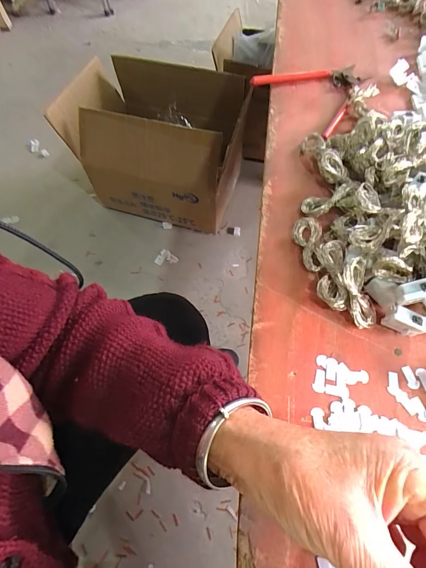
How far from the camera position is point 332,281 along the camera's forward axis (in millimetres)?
278

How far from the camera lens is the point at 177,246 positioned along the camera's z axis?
0.973 meters

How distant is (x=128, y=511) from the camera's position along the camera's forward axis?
66.4 centimetres

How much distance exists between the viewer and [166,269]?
3.081 feet

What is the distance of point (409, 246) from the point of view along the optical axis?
0.839 ft

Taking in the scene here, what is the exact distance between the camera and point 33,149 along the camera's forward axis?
1171mm

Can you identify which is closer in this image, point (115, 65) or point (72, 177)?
point (115, 65)

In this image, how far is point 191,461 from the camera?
189mm

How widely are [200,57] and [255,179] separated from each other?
712 millimetres

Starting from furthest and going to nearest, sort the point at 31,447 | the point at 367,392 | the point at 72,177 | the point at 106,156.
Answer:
the point at 72,177 → the point at 106,156 → the point at 367,392 → the point at 31,447

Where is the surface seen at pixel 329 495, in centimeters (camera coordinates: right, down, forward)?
(5.2, 9.5, 14.4)

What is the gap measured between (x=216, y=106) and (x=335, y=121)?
593 mm

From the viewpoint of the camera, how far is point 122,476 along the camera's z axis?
69.2 cm

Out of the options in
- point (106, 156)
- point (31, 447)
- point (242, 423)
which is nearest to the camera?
point (242, 423)

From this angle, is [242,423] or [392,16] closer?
[242,423]

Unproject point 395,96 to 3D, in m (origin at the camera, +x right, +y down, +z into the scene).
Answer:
(0.233, -0.239, 0.408)

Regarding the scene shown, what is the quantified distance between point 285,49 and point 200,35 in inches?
63.37

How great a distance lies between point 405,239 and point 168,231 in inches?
30.92

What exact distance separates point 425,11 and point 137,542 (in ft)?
3.416

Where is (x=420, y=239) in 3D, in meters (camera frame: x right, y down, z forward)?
(0.170, -0.037, 0.262)

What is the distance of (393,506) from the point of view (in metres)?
0.145

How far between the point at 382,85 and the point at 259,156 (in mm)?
703

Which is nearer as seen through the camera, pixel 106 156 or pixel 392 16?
pixel 392 16
